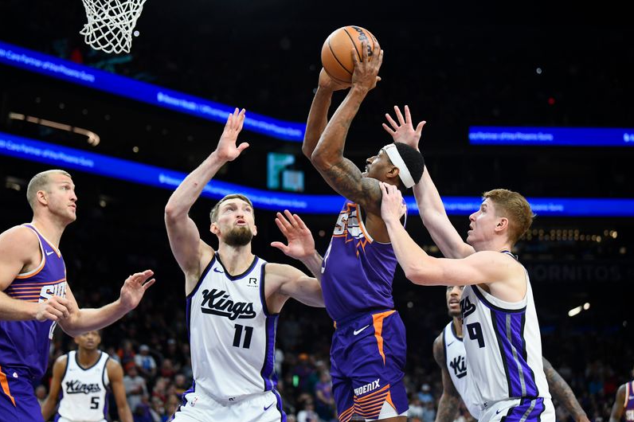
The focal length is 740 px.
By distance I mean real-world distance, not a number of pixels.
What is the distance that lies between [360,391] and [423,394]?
11.4 m

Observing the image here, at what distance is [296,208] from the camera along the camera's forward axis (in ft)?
75.0

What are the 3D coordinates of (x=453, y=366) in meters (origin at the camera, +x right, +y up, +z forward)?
(1.16, -1.33, 6.34)

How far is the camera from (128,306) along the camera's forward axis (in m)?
4.99

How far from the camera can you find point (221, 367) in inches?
190

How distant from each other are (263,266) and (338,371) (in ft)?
3.24

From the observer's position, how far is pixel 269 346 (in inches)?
197

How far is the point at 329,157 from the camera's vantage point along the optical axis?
4.49 m

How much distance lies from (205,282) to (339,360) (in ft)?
3.52

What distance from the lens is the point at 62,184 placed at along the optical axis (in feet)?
16.8

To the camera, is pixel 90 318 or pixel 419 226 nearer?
pixel 90 318

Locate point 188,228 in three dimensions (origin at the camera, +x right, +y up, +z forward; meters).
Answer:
(-0.85, -0.11, 4.90)

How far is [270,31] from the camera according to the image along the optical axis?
26.7 meters

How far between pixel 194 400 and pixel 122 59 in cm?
1769

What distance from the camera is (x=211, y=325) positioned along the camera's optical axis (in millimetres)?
4890

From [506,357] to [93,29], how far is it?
4395mm

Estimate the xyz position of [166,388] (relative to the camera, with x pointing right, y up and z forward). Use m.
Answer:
(-2.65, -3.13, 13.14)

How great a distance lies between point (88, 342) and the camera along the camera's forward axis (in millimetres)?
8460

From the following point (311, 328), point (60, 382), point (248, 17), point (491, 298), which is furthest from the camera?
point (248, 17)

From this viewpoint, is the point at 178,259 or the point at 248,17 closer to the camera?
the point at 178,259

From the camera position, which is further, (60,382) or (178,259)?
(60,382)

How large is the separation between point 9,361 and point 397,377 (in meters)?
2.32

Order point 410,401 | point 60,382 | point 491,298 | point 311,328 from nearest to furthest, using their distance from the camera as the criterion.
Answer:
point 491,298 → point 60,382 → point 410,401 → point 311,328
